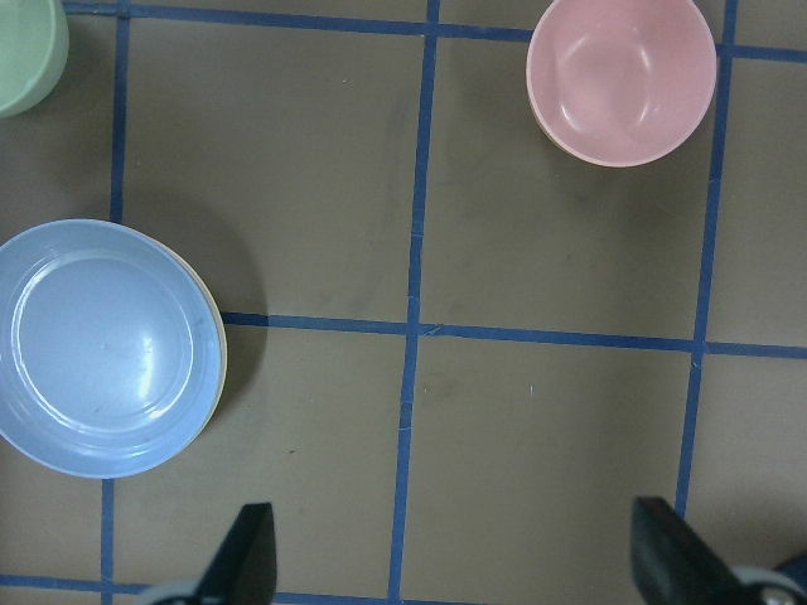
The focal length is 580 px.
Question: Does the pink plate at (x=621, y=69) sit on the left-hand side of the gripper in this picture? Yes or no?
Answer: No

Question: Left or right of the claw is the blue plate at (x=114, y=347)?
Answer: Left

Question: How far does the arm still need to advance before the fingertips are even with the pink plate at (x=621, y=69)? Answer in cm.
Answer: 32.1 cm

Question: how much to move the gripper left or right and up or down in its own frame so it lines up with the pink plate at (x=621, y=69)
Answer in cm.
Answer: Right: 15.7 cm, up: 21.4 cm

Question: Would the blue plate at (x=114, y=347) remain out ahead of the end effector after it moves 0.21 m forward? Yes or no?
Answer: Yes

